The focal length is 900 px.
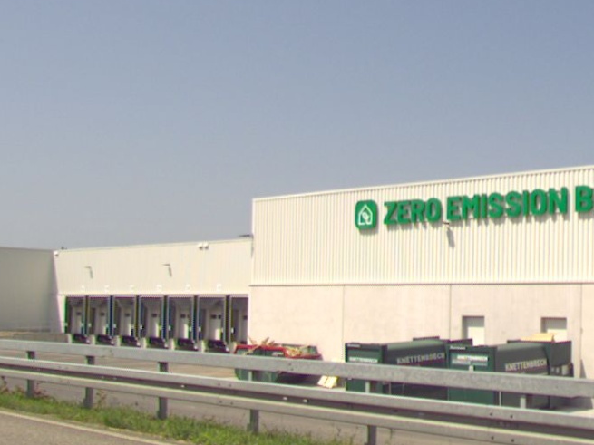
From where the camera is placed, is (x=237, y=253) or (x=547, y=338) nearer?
(x=547, y=338)

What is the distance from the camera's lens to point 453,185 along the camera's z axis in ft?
118

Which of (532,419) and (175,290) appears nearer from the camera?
(532,419)

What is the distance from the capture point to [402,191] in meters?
37.9

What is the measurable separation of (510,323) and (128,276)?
53.9 meters

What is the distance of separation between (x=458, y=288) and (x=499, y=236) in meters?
2.68

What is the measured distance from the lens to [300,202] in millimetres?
42500

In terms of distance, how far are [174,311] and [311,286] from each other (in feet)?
122

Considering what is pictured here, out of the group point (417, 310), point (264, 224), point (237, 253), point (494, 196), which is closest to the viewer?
point (494, 196)

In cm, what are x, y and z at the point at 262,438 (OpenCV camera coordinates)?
(-88, 560, 2443)

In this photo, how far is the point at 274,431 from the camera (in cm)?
2619

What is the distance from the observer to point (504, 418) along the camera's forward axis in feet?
93.0

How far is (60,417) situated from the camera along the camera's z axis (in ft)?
40.3

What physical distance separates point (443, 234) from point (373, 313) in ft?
15.8

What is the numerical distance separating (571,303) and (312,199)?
14556 mm

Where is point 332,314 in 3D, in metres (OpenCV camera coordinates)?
(1.57, 3.91, 40.25)

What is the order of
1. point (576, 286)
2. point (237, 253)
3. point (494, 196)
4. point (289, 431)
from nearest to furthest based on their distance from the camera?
point (289, 431) → point (576, 286) → point (494, 196) → point (237, 253)

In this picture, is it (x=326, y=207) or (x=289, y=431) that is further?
(x=326, y=207)

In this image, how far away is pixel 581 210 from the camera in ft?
103

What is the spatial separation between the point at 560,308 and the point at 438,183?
768 centimetres

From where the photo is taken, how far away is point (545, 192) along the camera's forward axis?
107 feet

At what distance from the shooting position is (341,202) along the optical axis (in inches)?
1595

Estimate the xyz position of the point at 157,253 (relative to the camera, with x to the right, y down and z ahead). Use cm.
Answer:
(-1137, 261, 7929)
